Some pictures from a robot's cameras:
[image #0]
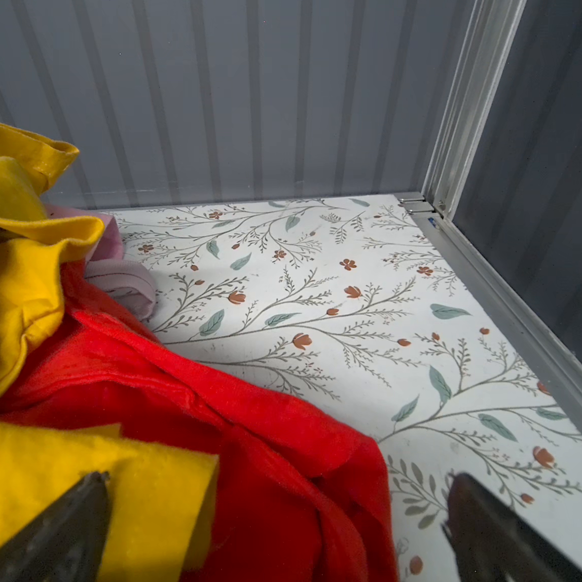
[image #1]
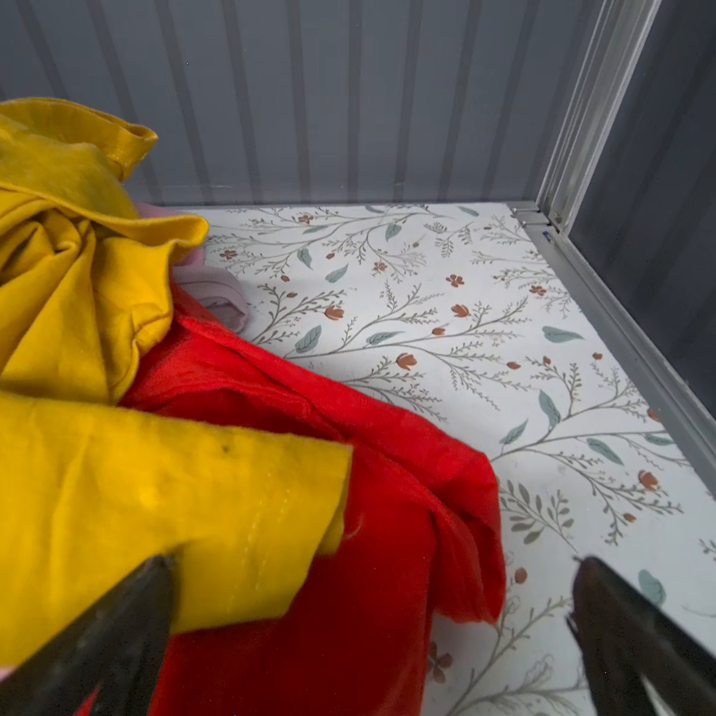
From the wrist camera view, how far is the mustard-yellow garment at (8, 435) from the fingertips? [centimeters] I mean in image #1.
10.3 cm
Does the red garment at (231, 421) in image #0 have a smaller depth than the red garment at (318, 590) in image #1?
nope
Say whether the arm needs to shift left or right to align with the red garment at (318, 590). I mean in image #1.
left
